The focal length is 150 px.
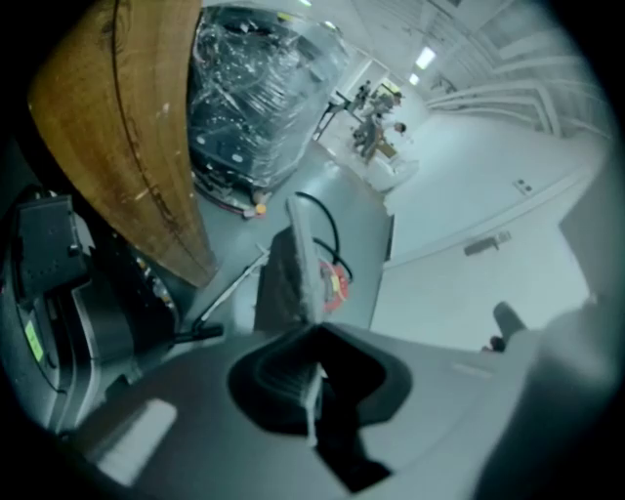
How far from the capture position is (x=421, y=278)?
985 mm

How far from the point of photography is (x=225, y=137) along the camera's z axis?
20.08 inches

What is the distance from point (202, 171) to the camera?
0.729m

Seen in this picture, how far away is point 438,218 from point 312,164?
4.740ft

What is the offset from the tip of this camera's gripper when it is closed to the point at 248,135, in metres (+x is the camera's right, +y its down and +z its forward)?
(-0.282, -0.544, 0.393)

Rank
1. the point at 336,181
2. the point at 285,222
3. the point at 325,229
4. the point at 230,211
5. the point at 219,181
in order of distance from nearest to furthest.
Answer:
the point at 219,181
the point at 230,211
the point at 285,222
the point at 325,229
the point at 336,181

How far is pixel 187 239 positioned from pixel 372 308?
1.352m

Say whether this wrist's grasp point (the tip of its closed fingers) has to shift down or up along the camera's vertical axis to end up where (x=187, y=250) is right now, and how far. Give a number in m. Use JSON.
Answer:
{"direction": "up", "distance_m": 0.054}

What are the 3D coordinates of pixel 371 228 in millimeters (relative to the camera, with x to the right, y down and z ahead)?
(684, -266, 1650)

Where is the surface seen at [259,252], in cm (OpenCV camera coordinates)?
(-34.1, 1.1, 90.4)

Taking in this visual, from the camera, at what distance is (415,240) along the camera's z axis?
1.309 m

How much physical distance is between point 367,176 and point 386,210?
102.5 centimetres

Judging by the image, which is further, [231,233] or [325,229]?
[325,229]

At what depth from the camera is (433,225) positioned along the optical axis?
3.960ft

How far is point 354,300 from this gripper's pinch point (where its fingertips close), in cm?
113.7

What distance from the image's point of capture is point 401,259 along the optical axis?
4.263 ft

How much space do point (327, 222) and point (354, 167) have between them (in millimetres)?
1975

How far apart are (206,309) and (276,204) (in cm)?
84.8

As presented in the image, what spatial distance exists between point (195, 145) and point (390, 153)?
3.952m

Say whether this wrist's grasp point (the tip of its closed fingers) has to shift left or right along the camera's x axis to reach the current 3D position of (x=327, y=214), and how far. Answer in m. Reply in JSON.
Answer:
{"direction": "right", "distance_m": 0.125}

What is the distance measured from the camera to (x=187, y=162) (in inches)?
6.40

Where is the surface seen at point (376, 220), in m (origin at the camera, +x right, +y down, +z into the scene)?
(0.811, -0.391, 1.785)

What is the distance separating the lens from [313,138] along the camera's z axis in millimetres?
1915

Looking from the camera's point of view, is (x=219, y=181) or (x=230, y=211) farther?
(x=230, y=211)

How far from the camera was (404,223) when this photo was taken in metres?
1.634

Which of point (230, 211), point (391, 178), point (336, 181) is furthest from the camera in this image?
point (391, 178)

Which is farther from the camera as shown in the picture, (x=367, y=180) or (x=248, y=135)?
(x=367, y=180)
